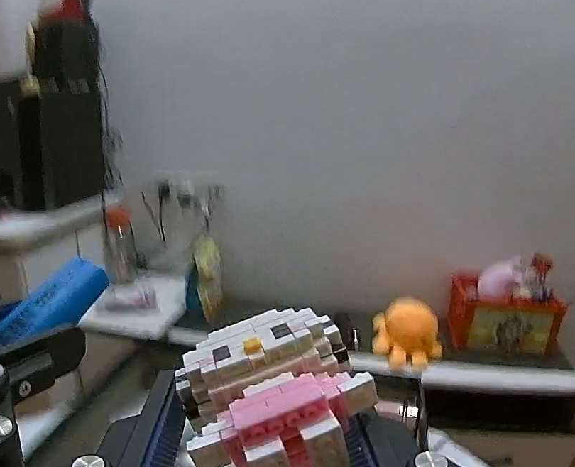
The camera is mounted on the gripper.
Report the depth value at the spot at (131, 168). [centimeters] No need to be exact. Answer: ~140 centimeters
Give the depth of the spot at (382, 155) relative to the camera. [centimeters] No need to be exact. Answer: ~126 centimeters
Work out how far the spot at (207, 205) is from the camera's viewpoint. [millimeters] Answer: ~1379 millimeters
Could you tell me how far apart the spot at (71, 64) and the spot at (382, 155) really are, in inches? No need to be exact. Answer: ~37 inches
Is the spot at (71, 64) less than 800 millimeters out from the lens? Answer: no
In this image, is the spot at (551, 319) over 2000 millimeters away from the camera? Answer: no
